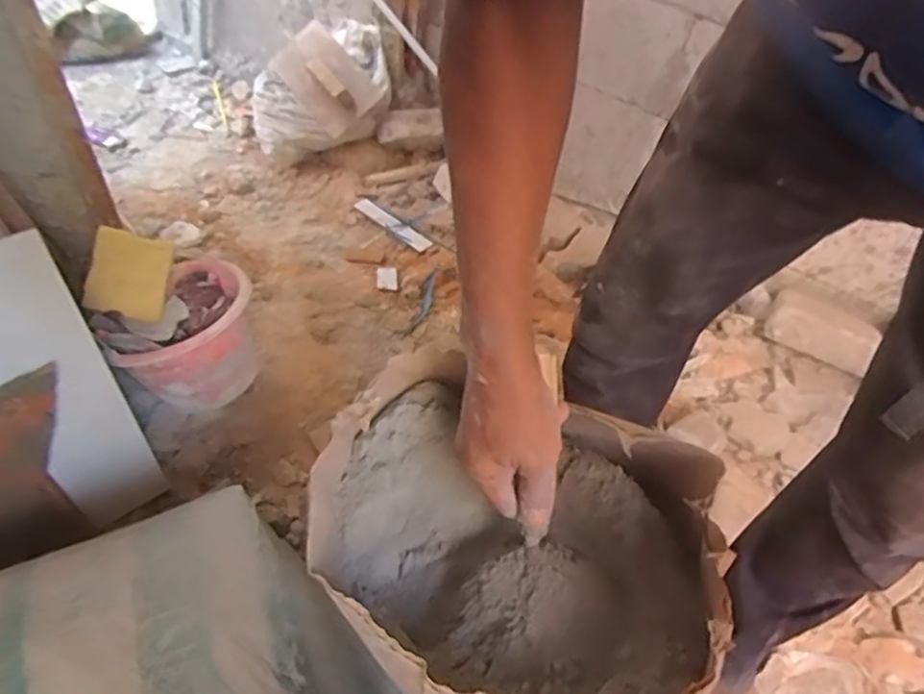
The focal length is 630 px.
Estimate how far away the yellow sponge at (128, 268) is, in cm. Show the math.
Endpoints: (143, 236), (124, 316)
Real size: about 12.9 cm
Apparent size = sqrt((143 - 124)^2 + (316 - 236)^2) = 82 px
Depth = focal length * real size / apparent size = 630 * 12.9 / 82 = 99.1 cm
